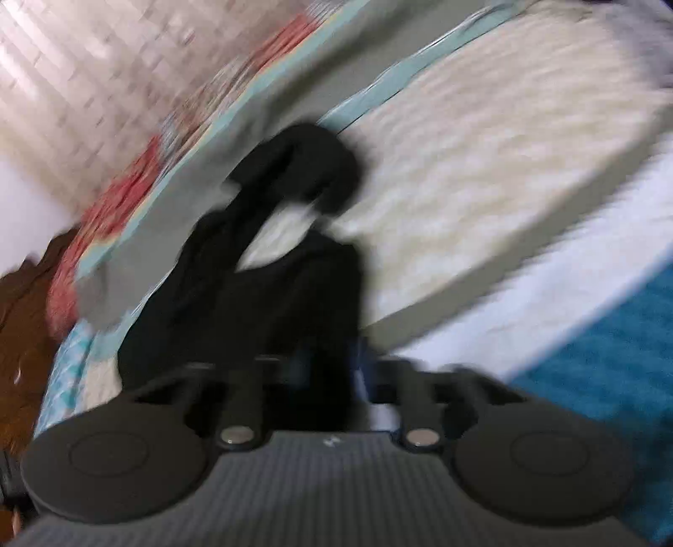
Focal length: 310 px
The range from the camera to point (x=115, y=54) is 812 mm.
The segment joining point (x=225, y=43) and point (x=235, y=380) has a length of 1254 mm.
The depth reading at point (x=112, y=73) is 867 mm.
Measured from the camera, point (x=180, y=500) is 34 mm away.
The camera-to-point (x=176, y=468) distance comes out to 41 mm.
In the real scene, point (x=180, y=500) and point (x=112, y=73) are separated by 1466 mm, point to point.
